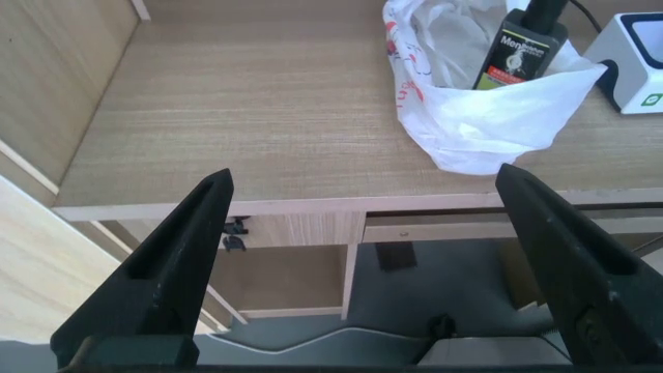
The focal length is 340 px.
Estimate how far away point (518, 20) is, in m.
0.345
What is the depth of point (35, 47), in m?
0.320
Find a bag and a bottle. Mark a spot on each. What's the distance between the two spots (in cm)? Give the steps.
Bag: pixel (474, 127), depth ≈ 30.8 cm
Bottle: pixel (530, 39), depth ≈ 34.1 cm
Offset across the image ≈ 11.9 cm
Depth offset = 34.1 − 30.8 = 3.3 cm
Distance = √(offset across the image² + depth offset²) = √(11.9² + 3.3²) = 12.3 cm
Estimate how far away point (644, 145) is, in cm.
39.5
